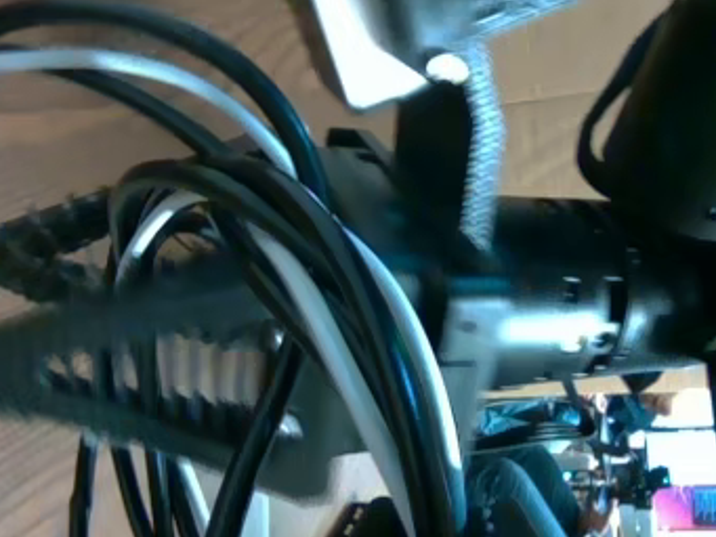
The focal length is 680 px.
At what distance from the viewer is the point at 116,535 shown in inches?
15.80

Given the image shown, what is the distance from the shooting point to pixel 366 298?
0.093 m

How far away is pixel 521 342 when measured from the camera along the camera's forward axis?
17.2cm

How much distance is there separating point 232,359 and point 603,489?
238.8 centimetres

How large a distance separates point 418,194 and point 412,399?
9.3 cm

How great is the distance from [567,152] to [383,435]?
31.50 inches

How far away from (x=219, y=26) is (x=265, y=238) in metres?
0.472

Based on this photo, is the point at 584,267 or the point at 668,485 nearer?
the point at 584,267

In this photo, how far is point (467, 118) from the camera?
0.489ft

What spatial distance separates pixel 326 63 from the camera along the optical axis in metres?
0.149

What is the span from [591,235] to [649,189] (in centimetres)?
2.0

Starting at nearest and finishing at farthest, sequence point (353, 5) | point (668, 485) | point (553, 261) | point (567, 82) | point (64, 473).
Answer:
point (353, 5)
point (553, 261)
point (64, 473)
point (567, 82)
point (668, 485)

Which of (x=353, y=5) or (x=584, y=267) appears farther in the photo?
(x=584, y=267)

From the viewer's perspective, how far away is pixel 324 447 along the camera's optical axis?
0.152m

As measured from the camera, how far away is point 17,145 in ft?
1.208

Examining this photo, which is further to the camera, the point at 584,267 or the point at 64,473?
the point at 64,473

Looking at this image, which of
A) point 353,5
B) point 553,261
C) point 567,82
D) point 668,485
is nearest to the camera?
point 353,5

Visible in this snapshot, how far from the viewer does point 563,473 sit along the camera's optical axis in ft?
7.706

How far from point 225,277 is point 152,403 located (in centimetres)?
3.3

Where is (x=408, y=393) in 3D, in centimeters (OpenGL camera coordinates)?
(0.7, -1.6, -8.8)

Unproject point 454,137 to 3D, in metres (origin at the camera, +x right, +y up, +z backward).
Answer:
(0.022, 0.030, -0.155)

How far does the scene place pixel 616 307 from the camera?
0.594 ft

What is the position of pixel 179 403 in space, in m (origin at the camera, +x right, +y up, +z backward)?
(-0.037, -0.029, -0.150)
